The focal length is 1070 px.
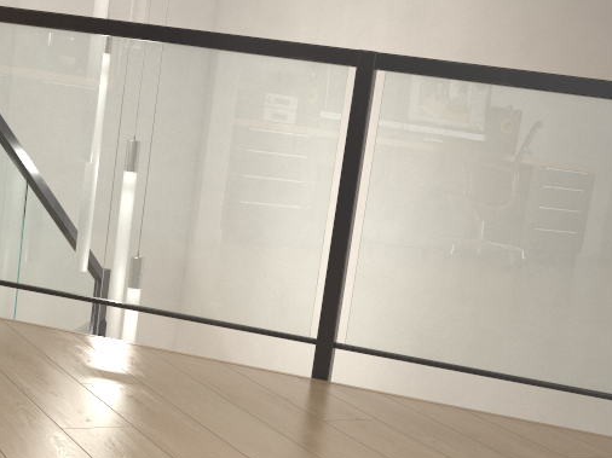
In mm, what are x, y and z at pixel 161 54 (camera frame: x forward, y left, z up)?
(3366, 449, 539)

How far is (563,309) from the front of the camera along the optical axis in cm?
313

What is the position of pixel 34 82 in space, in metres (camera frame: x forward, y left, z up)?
(3.47, 0.87, 0.47)

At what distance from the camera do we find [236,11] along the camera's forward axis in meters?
6.50

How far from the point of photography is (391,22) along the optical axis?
5163mm

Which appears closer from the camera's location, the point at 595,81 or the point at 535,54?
the point at 595,81

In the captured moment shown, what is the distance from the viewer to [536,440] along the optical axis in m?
2.93

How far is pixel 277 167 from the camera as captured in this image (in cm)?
330

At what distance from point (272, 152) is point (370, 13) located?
2207 millimetres

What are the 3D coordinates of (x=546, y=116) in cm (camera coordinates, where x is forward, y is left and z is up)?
(311, -69, 32)

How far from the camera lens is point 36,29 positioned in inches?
136

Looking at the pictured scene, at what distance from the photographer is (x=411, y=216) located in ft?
10.5

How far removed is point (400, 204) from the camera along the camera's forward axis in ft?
10.6

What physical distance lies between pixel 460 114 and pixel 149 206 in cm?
101

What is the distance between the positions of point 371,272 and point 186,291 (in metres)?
0.60

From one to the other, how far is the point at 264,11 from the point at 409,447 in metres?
3.99

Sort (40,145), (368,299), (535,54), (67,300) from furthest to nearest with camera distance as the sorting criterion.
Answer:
(67,300), (535,54), (40,145), (368,299)

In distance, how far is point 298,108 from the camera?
10.8 ft

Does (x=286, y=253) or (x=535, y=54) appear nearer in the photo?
(x=286, y=253)

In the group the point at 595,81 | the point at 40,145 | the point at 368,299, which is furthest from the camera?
the point at 40,145

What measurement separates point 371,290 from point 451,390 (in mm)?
1493

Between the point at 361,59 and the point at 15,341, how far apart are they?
4.39 ft

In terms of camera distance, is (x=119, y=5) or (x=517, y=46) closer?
(x=517, y=46)
